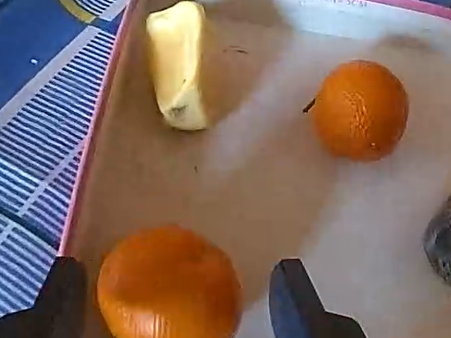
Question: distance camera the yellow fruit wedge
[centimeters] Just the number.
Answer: 19

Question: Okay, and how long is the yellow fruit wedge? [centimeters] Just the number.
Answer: 5

